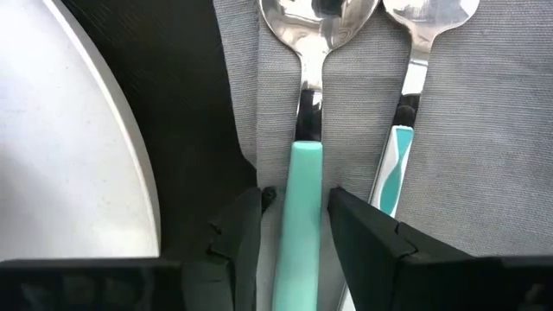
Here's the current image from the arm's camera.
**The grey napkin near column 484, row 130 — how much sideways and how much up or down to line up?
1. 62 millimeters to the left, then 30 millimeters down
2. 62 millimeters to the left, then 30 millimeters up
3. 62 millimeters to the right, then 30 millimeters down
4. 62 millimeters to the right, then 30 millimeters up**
4

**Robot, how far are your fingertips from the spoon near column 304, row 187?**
12 millimeters

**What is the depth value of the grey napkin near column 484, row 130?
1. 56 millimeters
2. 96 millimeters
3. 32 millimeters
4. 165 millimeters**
2

